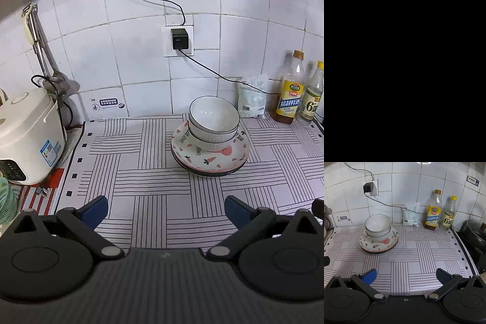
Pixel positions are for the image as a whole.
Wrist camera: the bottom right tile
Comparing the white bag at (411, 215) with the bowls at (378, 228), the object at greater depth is the white bag.
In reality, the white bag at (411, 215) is 0.10 m wide.
